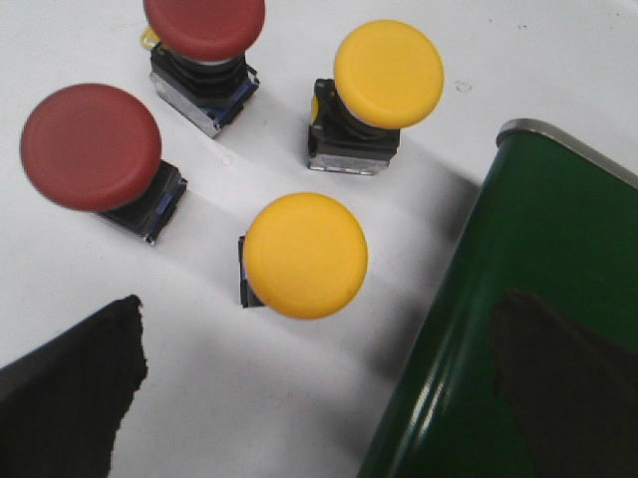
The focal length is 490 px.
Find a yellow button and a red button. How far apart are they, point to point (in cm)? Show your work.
Yellow button: pixel (304, 246), depth: about 14.7 cm
Red button: pixel (92, 143), depth: about 14.2 cm
Offset across the image: about 6.8 cm
Depth offset = 14.7 - 14.2 = 0.5 cm
Distance = sqrt(offset across the image^2 + depth offset^2) = sqrt(6.8^2 + 0.5^2) = 6.8 cm
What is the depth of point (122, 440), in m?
0.19
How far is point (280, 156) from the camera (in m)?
0.23
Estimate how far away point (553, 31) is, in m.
0.27
